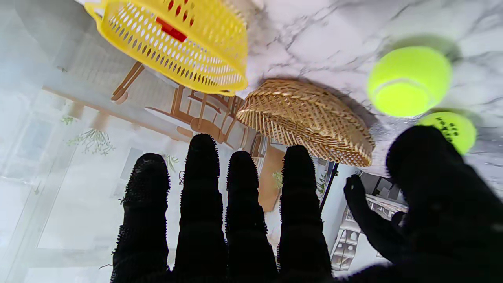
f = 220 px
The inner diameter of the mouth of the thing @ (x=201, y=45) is 16.4 cm.
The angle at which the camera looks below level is 7 deg.
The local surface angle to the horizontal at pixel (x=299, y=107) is 79 deg.
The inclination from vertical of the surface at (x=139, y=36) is 16 deg.
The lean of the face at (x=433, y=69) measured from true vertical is 10 deg.
